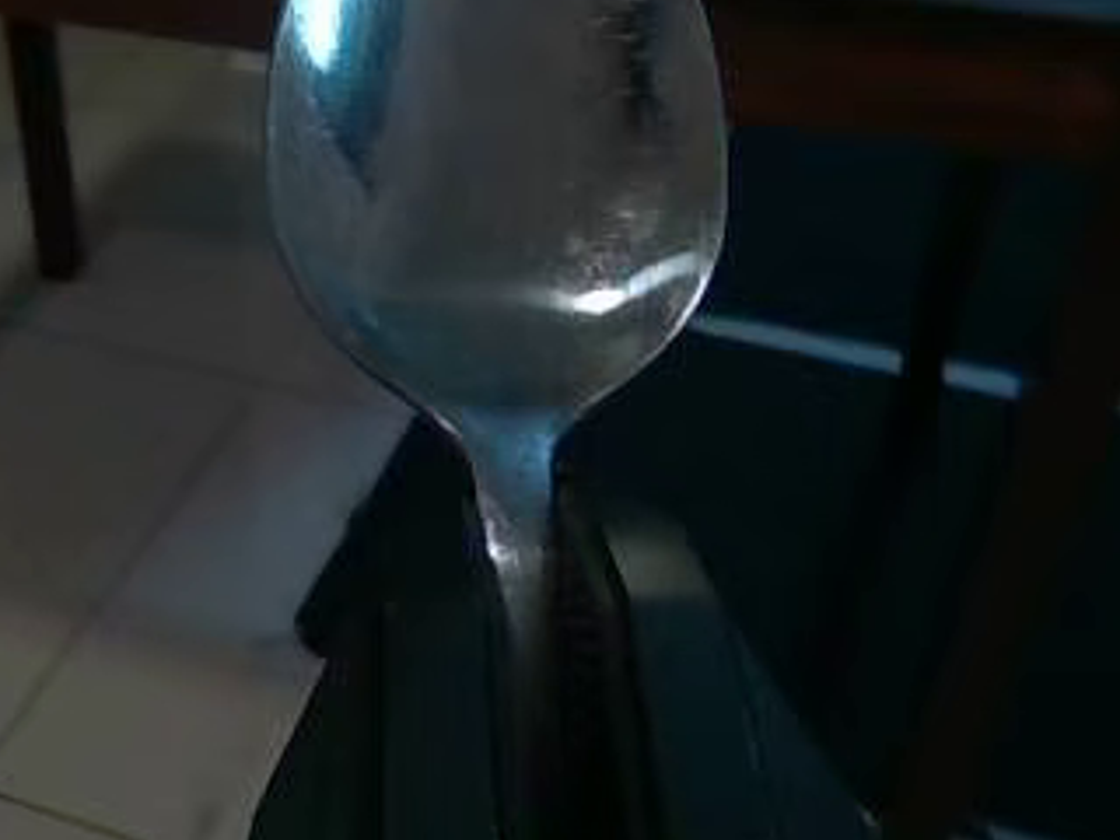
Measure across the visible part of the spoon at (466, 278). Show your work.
True span ≈ 3.4 cm
Opposite edges: (295, 278), (708, 278)
Span in pixels = 708 - 295 = 413 px
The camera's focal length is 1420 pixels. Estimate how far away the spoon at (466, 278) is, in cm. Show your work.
Distance from the camera = focal length × true span / span in pixels = 1420 × 3.4 / 413 = 11.7 cm
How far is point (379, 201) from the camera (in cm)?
11.6
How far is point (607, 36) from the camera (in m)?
0.116
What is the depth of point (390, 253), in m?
0.116
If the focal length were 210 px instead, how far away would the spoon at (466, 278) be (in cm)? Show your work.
Distance from the camera = focal length × true span / span in pixels = 210 × 3.4 / 413 = 1.7 cm
